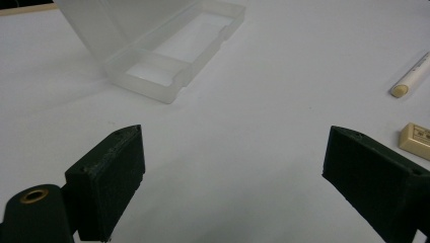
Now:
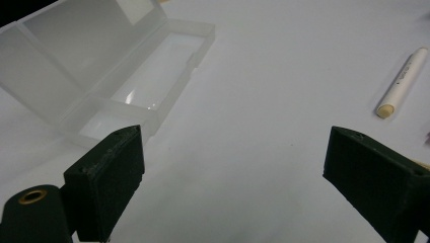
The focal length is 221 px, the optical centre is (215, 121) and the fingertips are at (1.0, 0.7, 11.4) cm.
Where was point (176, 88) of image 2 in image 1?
[209, 51]
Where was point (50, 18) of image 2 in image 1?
out of view
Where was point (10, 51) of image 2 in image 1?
out of view
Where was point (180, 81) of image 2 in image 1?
[212, 46]
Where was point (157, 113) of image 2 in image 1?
[191, 68]
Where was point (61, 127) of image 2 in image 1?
[107, 66]
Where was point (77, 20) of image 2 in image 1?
out of view
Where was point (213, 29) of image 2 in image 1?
[243, 11]
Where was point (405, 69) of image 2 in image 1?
[423, 59]
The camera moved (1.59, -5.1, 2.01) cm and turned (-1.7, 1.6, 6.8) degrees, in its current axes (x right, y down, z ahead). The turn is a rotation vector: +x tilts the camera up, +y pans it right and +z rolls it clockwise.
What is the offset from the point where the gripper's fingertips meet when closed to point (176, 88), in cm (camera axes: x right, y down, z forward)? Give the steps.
Same point in image 1: (209, 51)
Lens distortion: small
With the camera's turn undone = (209, 51) rotated by (1.7, -1.6, -6.8) degrees = (194, 45)
Shift in y = 45 - 88 = -43 px
Pixels from centre = 45 - 121 = -76 px
Depth = (focal length · move down - pixels from centre · move ahead) / shift = (221 · (-5.1) - (-76) · 2.01) / (-43) = (-1127.1 - (-152.76)) / (-43) = -974.34 / (-43) = 22.7 cm
Right of the camera = (x - centre x) · depth / focal length = (176 - 215) · 22.7 / 221 = -4.0 cm
Down from the camera = (y - centre y) · depth / focal length = (88 - 121) · 22.7 / 221 = -3.4 cm
Offset = (right, down, depth) - fingertips = (-4.0, -3.4, 22.7) - (1.0, 0.7, 11.4) = (-5.0, -4.1, 11.3) cm
Between the fingers? no
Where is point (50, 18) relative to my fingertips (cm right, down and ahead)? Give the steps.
Same point in image 1: out of view, so can't triangulate
Depth by eye ≈ 18.4 cm
Right of the camera ≈ -13.9 cm
Down from the camera ≈ -8.7 cm
Offset = (right, down, depth) - fingertips = (-13.9, -8.7, 18.4) - (1.0, 0.7, 11.4) = (-14.9, -9.4, 7.0) cm
Between the fingers? no
